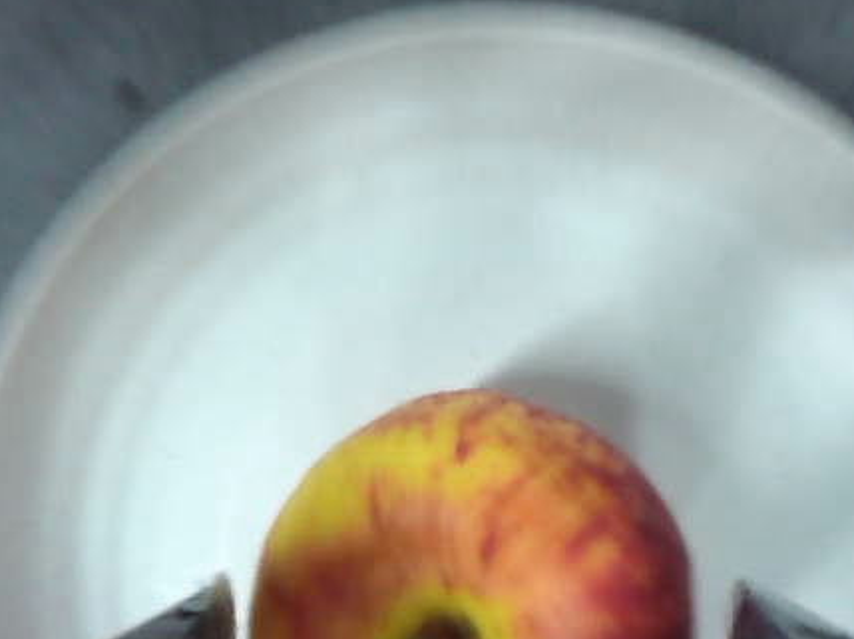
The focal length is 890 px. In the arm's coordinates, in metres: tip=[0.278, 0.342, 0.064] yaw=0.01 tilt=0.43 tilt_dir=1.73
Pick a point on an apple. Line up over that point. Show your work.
Apple: pixel (470, 624)
Where the gripper would land: (485, 606)
Gap right in the image ≈ -0.001 m
Gap up in the image ≈ 0.000 m
Image right, in the arm's axes = (cos(yaw), sin(yaw)) = (cos(0.01), sin(0.01)) = (1.000, 0.010)
Image up, in the arm's axes = (-sin(yaw), cos(yaw)) = (-0.010, 1.000)
Move = gap right × image right + gap up × image up = -0.001 × (1.000, 0.010) + 0.000 × (-0.010, 1.000) = (-0.001, 0.000) m
Goal = tip + move = (0.278, 0.342) + (-0.001, 0.000) = (0.277, 0.342) m
Length of the move = √((-0.001)² + 0.000²) = 0.001 m
Already lined up (within 0.02 m)? 0.001 < 0.02, so yes
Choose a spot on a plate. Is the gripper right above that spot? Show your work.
Plate: pixel (632, 255)
Where the gripper would land: (485, 606)
Gap right in the image ≈ 0.026 m
Gap up in the image ≈ 0.063 m
Image right, in the arm's axes = (cos(yaw), sin(yaw)) = (cos(0.01), sin(0.01)) = (1.000, 0.010)
Image up, in the arm's axes = (-sin(yaw), cos(yaw)) = (-0.010, 1.000)
Move = gap right × image right + gap up × image up = 0.026 × (1.000, 0.010) + 0.063 × (-0.010, 1.000) = (0.025, 0.063) m
Goal = tip + move = (0.278, 0.342) + (0.025, 0.063) = (0.303, 0.405) m
Length of the move = √(0.025² + 0.063²) = 0.068 m
Lined up (within 0.02 m)? 0.068 ≥ 0.02, so no
